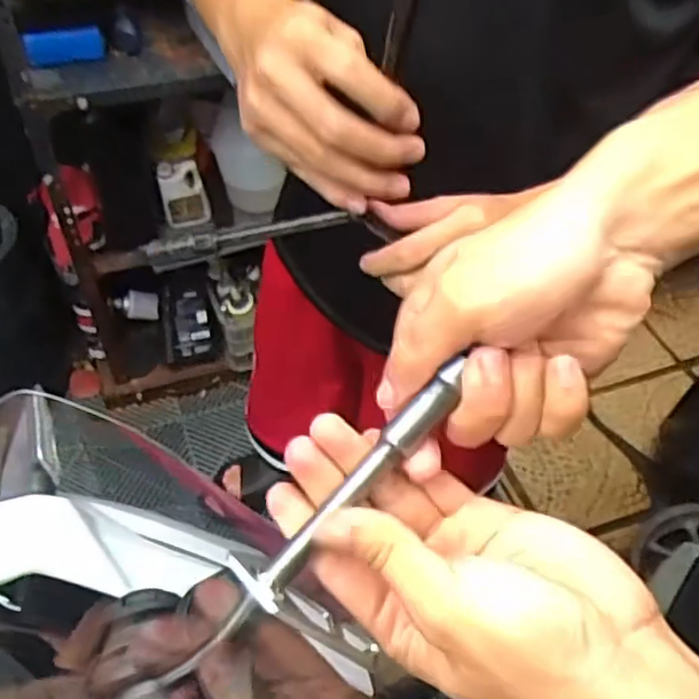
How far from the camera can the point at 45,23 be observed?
3.600 ft

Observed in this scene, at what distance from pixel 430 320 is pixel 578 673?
13.6cm

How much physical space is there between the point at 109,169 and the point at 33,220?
0.633 ft

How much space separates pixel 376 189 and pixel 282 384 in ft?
2.071

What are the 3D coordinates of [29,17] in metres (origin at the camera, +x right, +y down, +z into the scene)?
(-0.484, -0.501, 1.078)

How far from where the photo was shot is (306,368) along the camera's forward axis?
0.975 metres

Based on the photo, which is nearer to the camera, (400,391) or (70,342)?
(400,391)

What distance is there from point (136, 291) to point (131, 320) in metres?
0.071

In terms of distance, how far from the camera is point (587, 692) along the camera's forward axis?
242 mm

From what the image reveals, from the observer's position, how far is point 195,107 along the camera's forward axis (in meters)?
1.494

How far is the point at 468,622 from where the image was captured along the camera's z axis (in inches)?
9.91

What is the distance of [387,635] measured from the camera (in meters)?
0.287

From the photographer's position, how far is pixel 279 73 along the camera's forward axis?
0.388 meters

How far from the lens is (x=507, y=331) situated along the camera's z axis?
279 millimetres

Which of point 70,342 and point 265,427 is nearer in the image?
point 265,427

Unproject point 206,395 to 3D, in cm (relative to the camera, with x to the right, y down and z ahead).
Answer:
(-33.8, 11.0, 169.1)

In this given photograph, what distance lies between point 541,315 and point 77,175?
1457 millimetres

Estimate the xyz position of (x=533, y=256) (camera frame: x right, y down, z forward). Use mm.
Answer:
(71, -36, 274)

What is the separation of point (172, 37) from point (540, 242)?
3.829 ft

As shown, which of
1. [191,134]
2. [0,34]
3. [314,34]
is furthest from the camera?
[191,134]

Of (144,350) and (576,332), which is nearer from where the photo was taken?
(576,332)

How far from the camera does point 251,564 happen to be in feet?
0.965

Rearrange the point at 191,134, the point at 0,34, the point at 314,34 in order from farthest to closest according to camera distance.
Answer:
the point at 191,134, the point at 0,34, the point at 314,34
